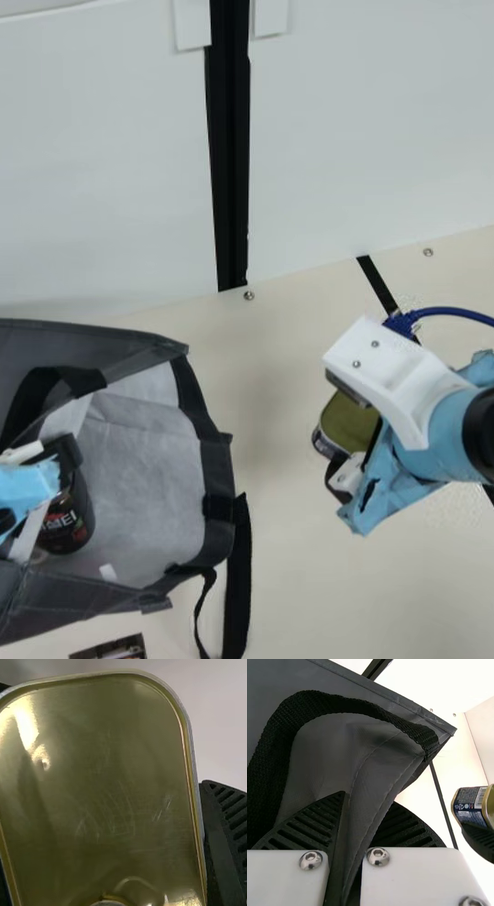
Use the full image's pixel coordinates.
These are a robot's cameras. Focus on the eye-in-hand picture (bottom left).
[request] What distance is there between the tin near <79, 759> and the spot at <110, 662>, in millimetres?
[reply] 228
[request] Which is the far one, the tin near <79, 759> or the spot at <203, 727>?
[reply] spot at <203, 727>
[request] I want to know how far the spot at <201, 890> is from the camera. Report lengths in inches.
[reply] 3.6
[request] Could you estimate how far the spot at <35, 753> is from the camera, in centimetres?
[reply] 8.4
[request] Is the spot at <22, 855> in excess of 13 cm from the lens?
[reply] No
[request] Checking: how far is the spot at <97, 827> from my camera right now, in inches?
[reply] 3.5
